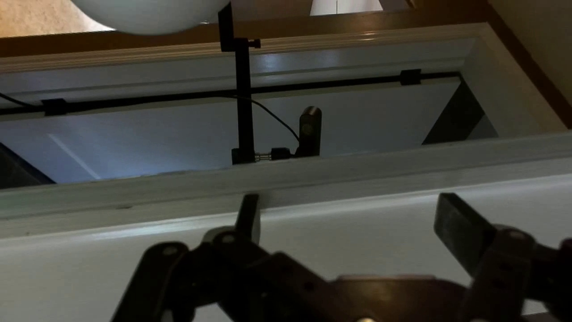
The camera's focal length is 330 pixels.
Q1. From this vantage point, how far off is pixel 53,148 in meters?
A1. The camera is 1.45 metres from pixel 53,148.

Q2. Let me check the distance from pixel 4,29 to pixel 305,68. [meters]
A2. I'd say 1.63 metres.

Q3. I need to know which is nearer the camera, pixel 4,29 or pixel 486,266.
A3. Pixel 486,266, it seems.

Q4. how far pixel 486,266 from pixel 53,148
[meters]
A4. I get 1.75 metres.

